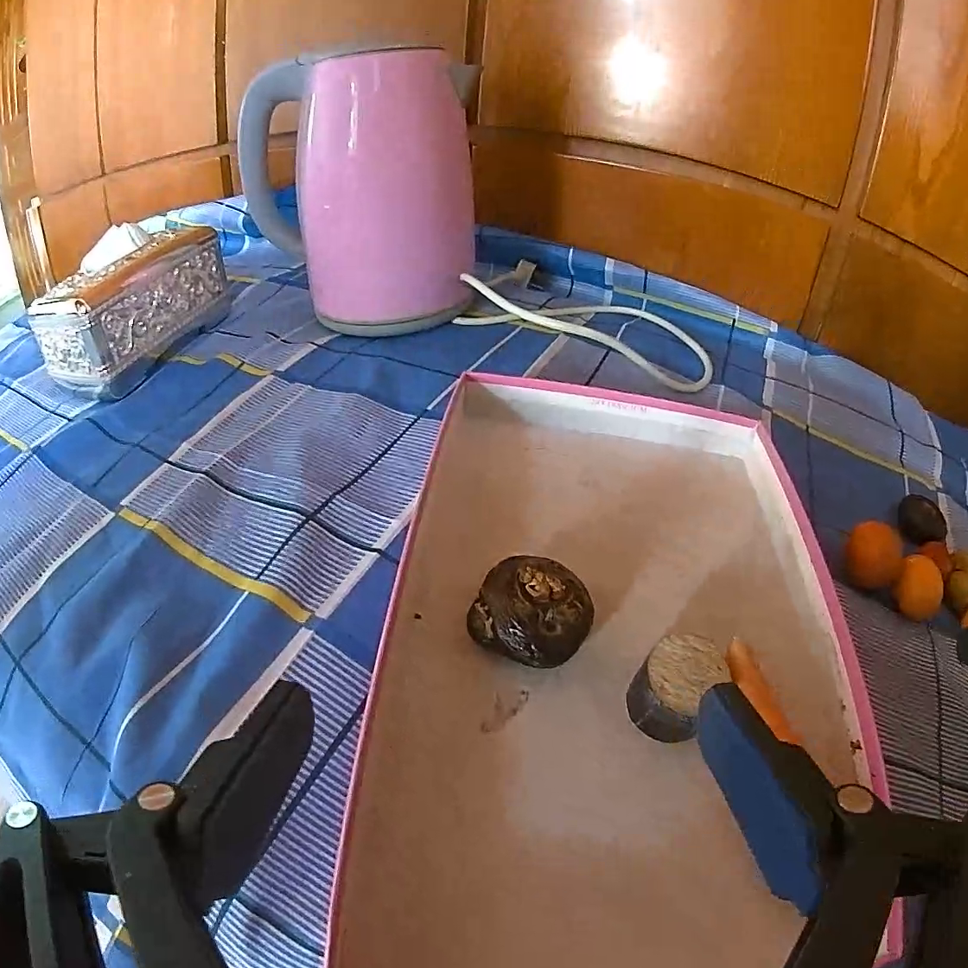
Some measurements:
**Question:** On a slide of this picture viewed from its printed side, which way from the pink kettle is the cut stub, left or right?
**Answer:** right

**Question:** To make space for a caption beside the dark wrinkled fruit at <531, 599>, away from the pink kettle, should the image be padded on the right or left edge?
**Answer:** right

**Question:** If the cut stub shifted slightly right in the frame, would the horizontal distance between the cut stub and the dark wrinkled fruit at <531, 599> shrink?
**Answer:** no

**Question:** If the camera were level and pointing due south, would the silver tissue box at <129, 308> be toward the west or east?
**Answer:** east

**Question:** If both were identical tools, which would look smaller to this wrist camera, the dark wrinkled fruit at <531, 599> or the pink kettle?
**Answer:** the pink kettle

**Question:** Turn the image a quarter turn counterclockwise. Which of the pink kettle or the cut stub would then be further left?
**Answer:** the pink kettle

